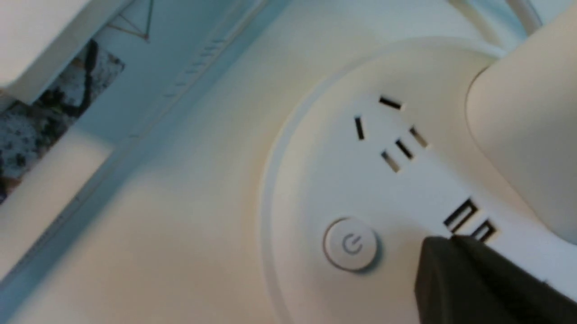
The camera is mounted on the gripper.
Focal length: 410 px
The distance between the camera and the spot at (62, 170) comes out to 13.9 centimetres.
The distance between the camera and the spot at (325, 302) comes out to 11.8 centimetres.
Between the spot at (341, 295) and the spot at (109, 42), the one that comes first in depth is the spot at (341, 295).
